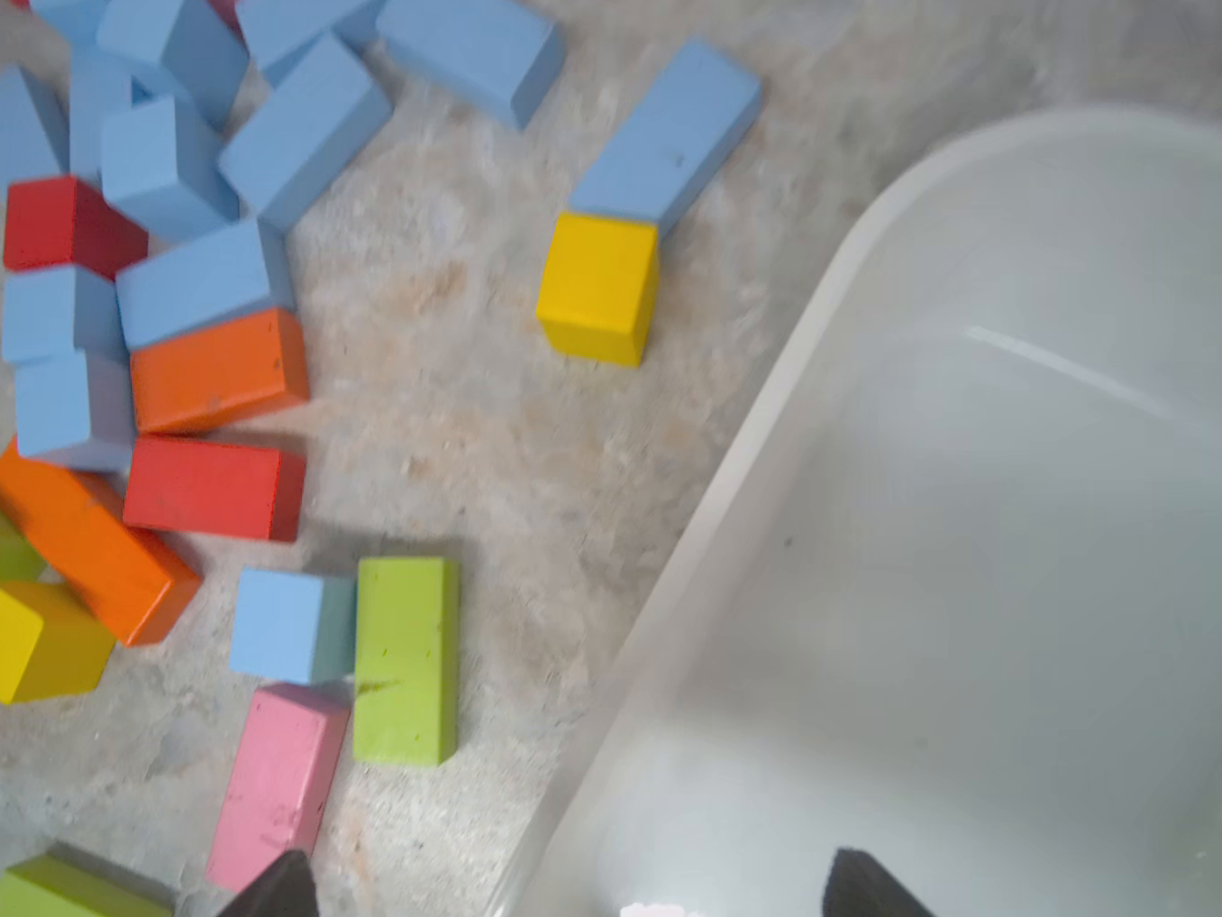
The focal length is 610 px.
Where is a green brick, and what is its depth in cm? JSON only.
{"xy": [407, 591], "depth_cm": 19.7}
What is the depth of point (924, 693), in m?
0.17
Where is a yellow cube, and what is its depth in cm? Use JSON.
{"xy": [599, 275], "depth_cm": 18.0}
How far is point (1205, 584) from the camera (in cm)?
16.5
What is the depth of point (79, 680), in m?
0.23
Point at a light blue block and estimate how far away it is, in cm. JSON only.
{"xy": [696, 113], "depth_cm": 19.5}
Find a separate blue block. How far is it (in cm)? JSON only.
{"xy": [461, 34], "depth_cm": 21.3}
